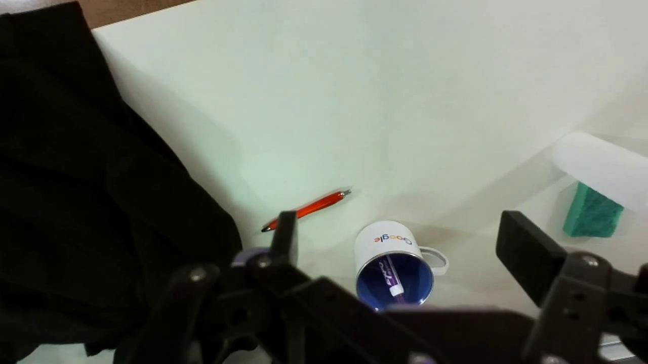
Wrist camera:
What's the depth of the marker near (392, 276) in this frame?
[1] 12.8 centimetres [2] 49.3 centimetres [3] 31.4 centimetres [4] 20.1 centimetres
[2] 49.3 centimetres
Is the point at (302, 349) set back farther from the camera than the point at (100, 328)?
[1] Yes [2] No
[2] No
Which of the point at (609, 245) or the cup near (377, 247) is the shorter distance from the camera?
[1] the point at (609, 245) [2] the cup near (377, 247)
[2] the cup near (377, 247)
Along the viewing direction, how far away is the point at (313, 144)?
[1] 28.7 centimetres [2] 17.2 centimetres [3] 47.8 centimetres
[3] 47.8 centimetres
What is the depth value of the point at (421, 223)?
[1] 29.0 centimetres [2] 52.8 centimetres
[2] 52.8 centimetres
